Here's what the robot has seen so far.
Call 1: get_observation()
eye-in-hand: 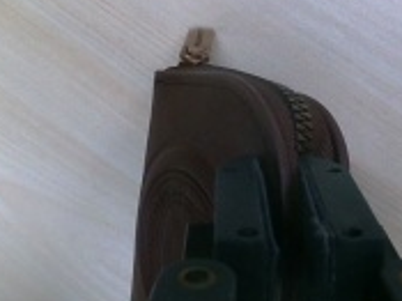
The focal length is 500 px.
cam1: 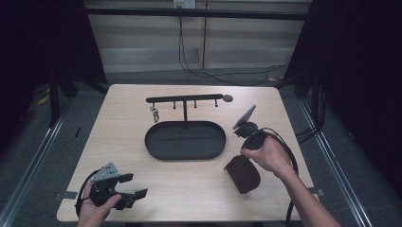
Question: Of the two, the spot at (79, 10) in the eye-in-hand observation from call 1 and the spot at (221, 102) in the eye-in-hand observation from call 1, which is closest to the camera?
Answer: the spot at (221, 102) in the eye-in-hand observation from call 1

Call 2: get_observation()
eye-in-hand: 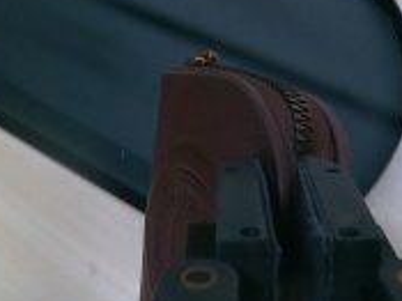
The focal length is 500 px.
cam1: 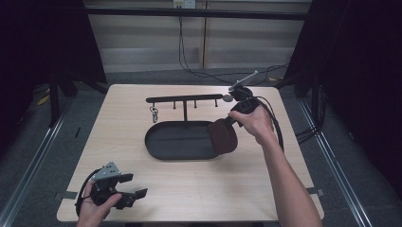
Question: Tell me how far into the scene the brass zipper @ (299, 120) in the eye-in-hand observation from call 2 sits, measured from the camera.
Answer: ~120 mm

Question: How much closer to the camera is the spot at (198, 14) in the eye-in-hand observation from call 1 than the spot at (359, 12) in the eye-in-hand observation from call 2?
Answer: 53 mm

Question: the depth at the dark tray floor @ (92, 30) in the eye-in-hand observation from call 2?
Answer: ~292 mm

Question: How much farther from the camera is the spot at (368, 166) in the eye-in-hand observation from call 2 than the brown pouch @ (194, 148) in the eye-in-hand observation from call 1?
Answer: 104 mm

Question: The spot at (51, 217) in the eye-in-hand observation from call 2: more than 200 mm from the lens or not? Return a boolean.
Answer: true

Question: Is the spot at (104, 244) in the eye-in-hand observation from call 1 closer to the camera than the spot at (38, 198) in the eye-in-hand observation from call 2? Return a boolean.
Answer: true

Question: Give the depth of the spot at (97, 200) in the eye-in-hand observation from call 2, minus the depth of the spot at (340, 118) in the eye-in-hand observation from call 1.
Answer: 100 mm

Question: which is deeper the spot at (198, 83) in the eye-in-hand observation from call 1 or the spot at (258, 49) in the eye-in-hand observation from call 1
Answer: the spot at (258, 49) in the eye-in-hand observation from call 1

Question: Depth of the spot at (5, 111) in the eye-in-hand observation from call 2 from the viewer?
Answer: ~309 mm

